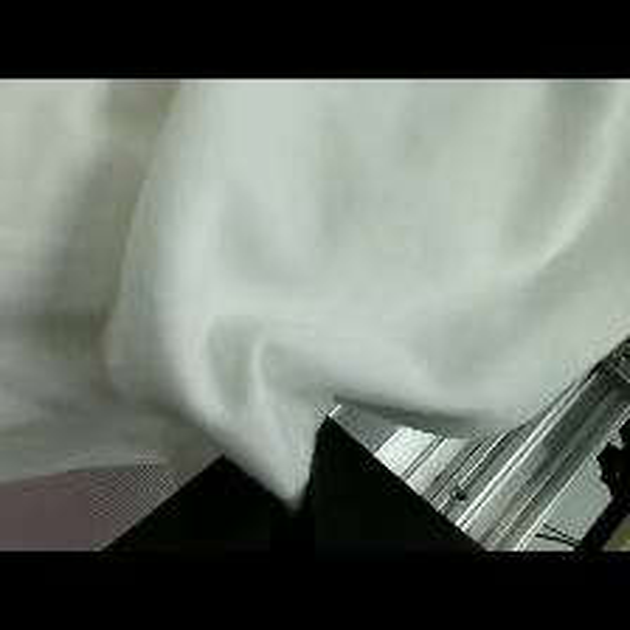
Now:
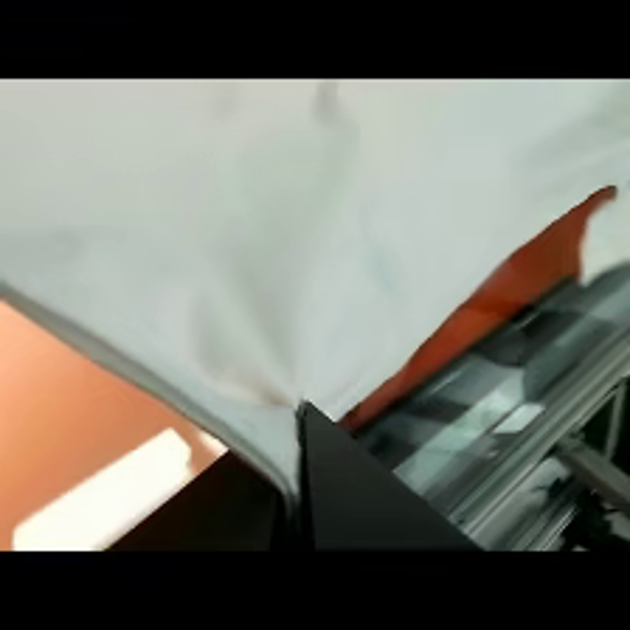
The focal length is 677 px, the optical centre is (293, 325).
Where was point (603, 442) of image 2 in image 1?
out of view
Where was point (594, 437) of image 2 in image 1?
out of view
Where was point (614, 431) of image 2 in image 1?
out of view
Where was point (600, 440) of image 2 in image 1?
out of view
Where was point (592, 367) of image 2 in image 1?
out of view
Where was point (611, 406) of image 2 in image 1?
out of view
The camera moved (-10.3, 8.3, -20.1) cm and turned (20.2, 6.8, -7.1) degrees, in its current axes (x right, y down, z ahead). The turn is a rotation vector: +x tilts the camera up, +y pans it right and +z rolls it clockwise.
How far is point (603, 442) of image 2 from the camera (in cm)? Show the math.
Match in image 1: out of view, so can't triangulate
Estimated depth ≈ 70.3 cm
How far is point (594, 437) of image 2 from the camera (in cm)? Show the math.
Match in image 1: out of view, so can't triangulate
Estimated depth ≈ 69.0 cm
